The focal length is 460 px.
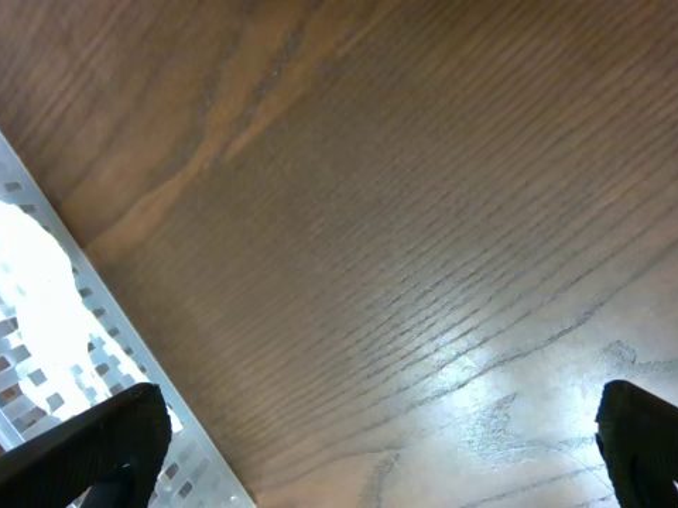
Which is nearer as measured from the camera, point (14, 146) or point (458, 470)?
point (458, 470)

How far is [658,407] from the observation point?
7.7 centimetres

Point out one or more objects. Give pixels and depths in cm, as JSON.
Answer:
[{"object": "basket", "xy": [12, 325], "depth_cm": 22.3}]

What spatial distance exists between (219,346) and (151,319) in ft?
0.147

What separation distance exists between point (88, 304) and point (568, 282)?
0.830ft

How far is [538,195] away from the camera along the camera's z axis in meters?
0.195

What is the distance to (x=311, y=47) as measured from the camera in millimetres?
206

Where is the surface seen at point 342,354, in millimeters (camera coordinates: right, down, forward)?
(2, 54, 248)

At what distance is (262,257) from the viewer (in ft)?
0.802

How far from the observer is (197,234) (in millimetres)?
252

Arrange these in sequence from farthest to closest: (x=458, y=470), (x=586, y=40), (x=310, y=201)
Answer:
(x=458, y=470)
(x=310, y=201)
(x=586, y=40)

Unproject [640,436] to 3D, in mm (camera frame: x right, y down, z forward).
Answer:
(56, 34, 81)

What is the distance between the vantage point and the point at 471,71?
189 millimetres

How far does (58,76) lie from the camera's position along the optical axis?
24.8 centimetres

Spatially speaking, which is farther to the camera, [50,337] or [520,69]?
[50,337]

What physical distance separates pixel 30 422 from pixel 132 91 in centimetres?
16.1

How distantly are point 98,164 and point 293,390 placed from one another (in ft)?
0.537

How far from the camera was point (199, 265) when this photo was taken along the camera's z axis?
0.257m
